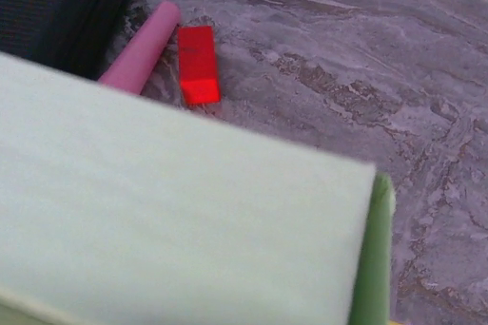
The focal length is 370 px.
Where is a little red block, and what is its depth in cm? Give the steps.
Pixel: (200, 64)
Edges: (193, 27), (201, 104)
Span in the image = √((201 - 193)² + (104 - 27)²) = 77 px
Physical span ≈ 6.6 cm
Depth = focal length × physical span / span in the image = 370 × 6.6 / 77 = 31.7 cm
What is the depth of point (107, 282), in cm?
8.2
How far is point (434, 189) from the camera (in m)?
0.303
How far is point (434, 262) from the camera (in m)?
0.279
